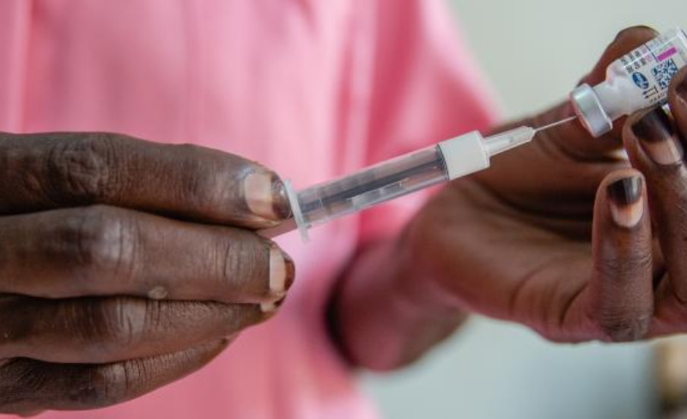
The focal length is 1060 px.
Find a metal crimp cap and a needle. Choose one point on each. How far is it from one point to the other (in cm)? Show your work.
Metal crimp cap: pixel (591, 111), depth: about 24.9 cm
Needle: pixel (556, 124), depth: about 27.1 cm
Difference across the image: about 0.4 cm
Depth difference = 27.1 - 24.9 = 2.2 cm
Total distance = sqrt(difference across the image^2 + depth difference^2) = sqrt(0.4^2 + 2.2^2) = 2.2 cm
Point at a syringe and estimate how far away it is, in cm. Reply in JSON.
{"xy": [397, 179], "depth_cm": 25.1}
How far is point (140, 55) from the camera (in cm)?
28.2
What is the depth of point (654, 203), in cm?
23.7
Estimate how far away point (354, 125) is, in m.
0.354
